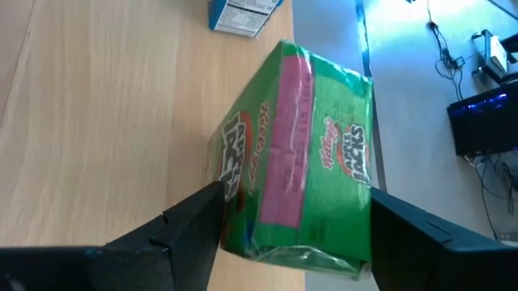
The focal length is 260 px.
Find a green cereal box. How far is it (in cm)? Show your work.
Location: (299, 190)
Edge pixels: (290, 43), (290, 267)
Size in pixels = 267 - 43 = 224 px
True size ~ 7.2 cm
Distance from the camera = focal length * true size / size in pixels = 260 * 7.2 / 224 = 8.4 cm
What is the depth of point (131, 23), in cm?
19.1
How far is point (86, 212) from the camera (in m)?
0.151
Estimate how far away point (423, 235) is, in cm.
6.1
